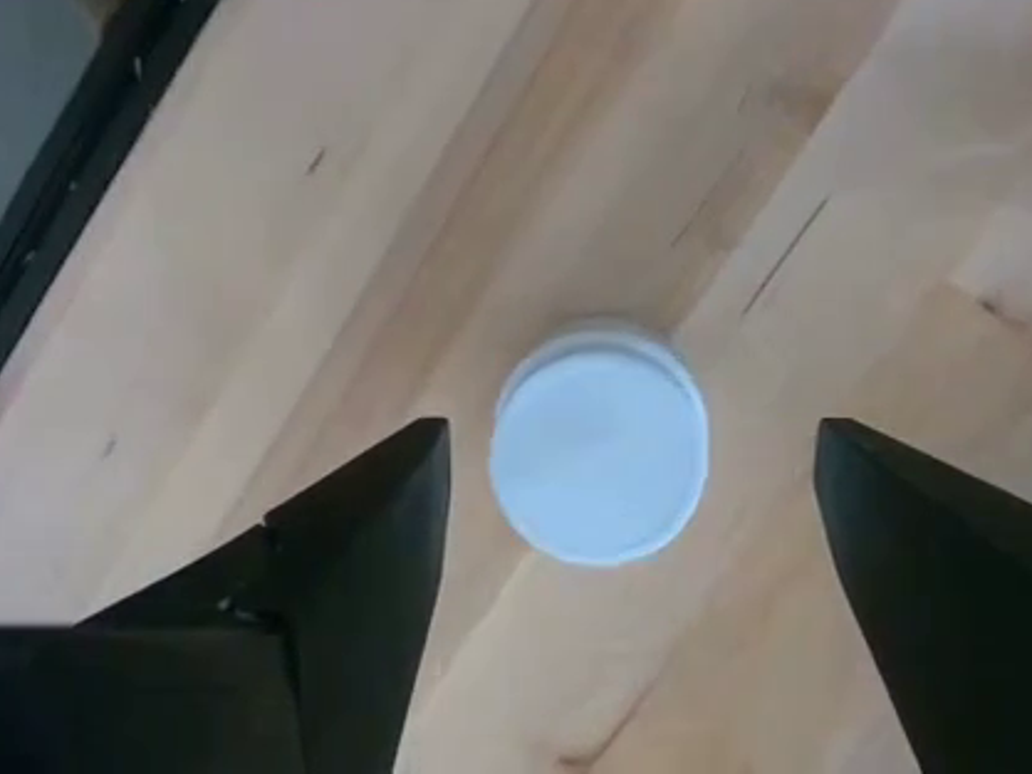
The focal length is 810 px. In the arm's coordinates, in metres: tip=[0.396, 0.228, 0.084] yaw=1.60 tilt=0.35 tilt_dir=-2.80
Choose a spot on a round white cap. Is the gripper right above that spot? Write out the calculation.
Round white cap: at (605, 431)
Spot straight below the gripper: (655, 442)
Gap right in the image ≈ -0.008 m
Gap up in the image ≈ 0.001 m
Image right, in the arm's axes = (cos(yaw), sin(yaw)) = (cos(1.60), sin(1.60)) = (-0.029, 1.000)
Image up, in the arm's axes = (-sin(yaw), cos(yaw)) = (-1.000, -0.029)
Move = gap right × image right + gap up × image up = -0.008 × (-0.029, 1.000) + 0.001 × (-1.000, -0.029) = (-0.001, -0.008) m
Goal = tip + move = (0.396, 0.228) + (-0.001, -0.008) = (0.395, 0.220) m
Length of the move = √((-0.001)² + (-0.008)²) = 0.008 m
Lined up (within 0.02 m)? 0.008 < 0.02, so yes
